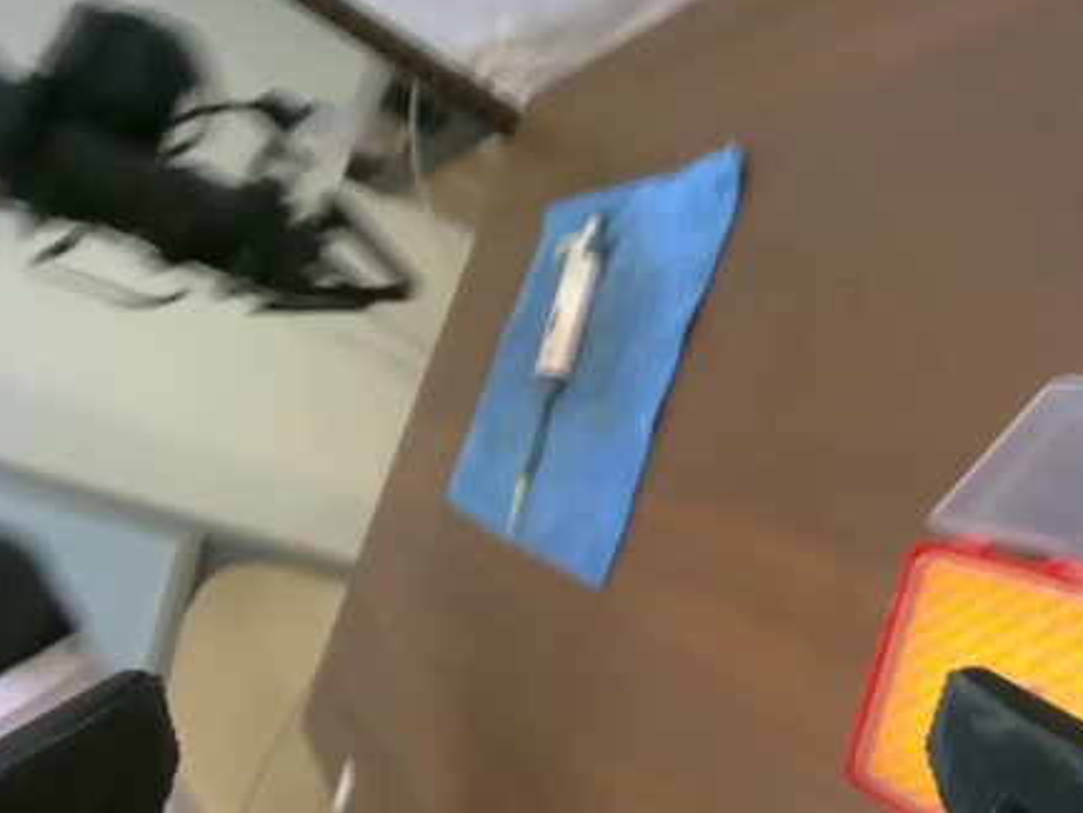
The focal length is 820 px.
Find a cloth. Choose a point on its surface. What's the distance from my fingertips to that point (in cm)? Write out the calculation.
Where the fingertips would meet: pixel (552, 681), depth ≈ 9.9 cm
Cloth: pixel (669, 211), depth ≈ 61.4 cm
Ahead = object depth - fingertip depth = 61.4 - 9.9 = 51.5 cm
Right of the fingertips ≈ 8.9 cm
Down from the fingertips ≈ -19.4 cm
Straight-line distance = √(ahead² + right² + down²) = √(51.5² + 8.9² + (-19.4)²) = 55.7 cm
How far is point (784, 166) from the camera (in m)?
0.52
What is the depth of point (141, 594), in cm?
160.3
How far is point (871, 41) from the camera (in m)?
0.49
